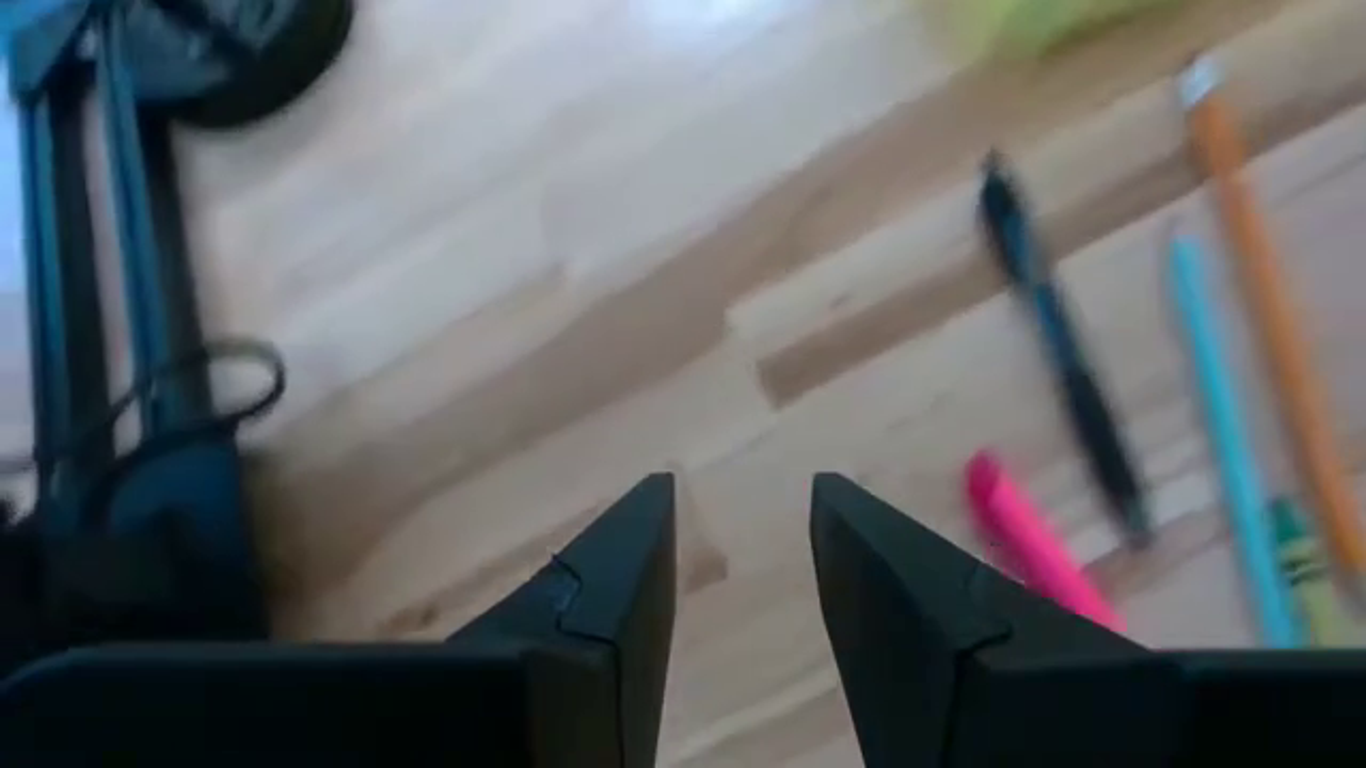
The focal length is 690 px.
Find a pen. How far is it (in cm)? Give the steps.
Position in the image: (1021, 257)
Endpoints: (985, 169), (1142, 545)
Size in the image = √((1142 − 985)² + (545 − 169)²) = 407 px
Real size ≈ 13.7 cm
Depth = focal length × real size / size in the image = 690 × 13.7 / 407 = 23.2 cm
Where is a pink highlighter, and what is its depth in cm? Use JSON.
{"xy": [1012, 525], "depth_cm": 20.5}
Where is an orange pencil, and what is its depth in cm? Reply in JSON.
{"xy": [1217, 139], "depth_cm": 23.0}
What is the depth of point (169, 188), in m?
0.356
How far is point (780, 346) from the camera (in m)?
0.249
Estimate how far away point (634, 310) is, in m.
0.269
